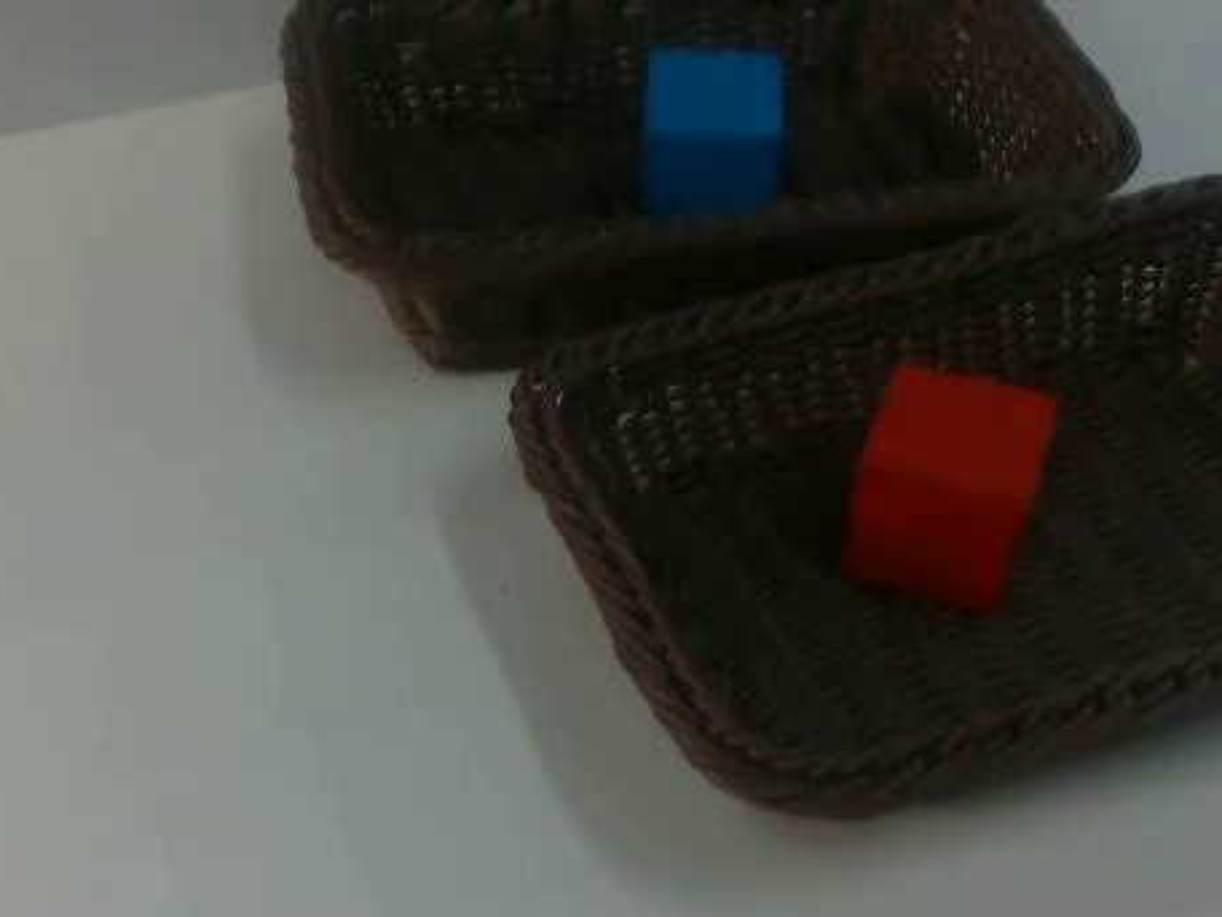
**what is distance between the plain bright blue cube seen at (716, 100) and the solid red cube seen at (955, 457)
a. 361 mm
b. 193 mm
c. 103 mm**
b

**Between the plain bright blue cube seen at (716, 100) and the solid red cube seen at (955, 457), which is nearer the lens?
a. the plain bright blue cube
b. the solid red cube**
b

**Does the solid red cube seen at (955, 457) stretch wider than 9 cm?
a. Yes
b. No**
b

